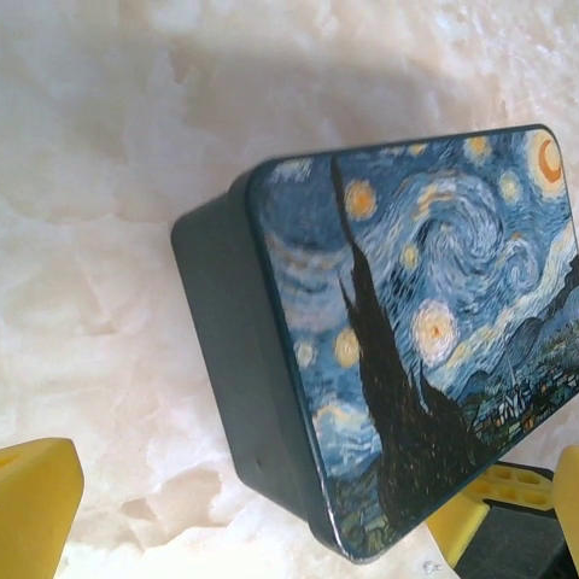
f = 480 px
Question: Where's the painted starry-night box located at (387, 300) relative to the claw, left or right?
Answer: Right.

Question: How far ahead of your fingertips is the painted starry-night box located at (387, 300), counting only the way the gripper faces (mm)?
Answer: 71 mm.

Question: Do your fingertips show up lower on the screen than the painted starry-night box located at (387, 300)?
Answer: Yes.

